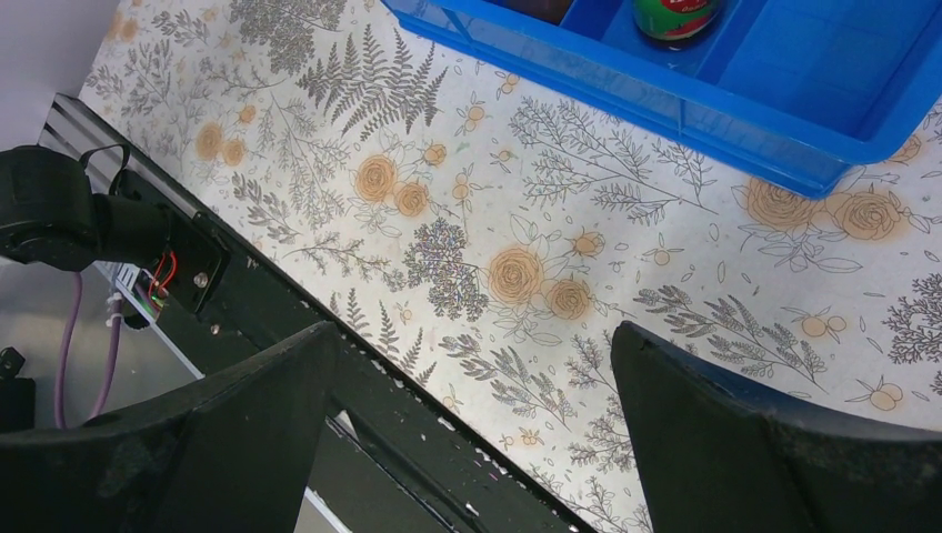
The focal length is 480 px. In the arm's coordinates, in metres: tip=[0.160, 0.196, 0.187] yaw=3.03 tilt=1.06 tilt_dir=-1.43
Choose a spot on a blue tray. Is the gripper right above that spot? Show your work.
Blue tray: pixel (799, 94)
Going straight down, the gripper lands at: (589, 331)
Gap right in the image ≈ 0.127 m
Gap up in the image ≈ 0.135 m
Image right, in the arm's axes = (cos(yaw), sin(yaw)) = (cos(3.03), sin(3.03)) = (-0.994, 0.111)
Image up, in the arm's axes = (-sin(yaw), cos(yaw)) = (-0.111, -0.994)
Move = gap right × image right + gap up × image up = 0.127 × (-0.994, 0.111) + 0.135 × (-0.111, -0.994) = (-0.141, -0.120) m
Goal = tip + move = (0.160, 0.196) + (-0.141, -0.120) = (0.019, 0.076) m
Length of the move = √((-0.141)² + (-0.120)²) = 0.185 m
Lined up (within 0.02 m)? 0.185 ≥ 0.02, so no
